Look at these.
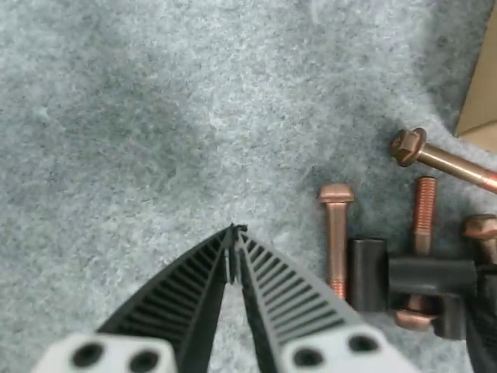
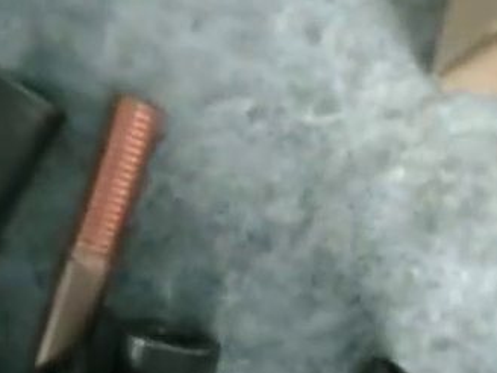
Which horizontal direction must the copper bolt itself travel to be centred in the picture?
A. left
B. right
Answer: B. right
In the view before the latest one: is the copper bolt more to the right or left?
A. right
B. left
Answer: A. right
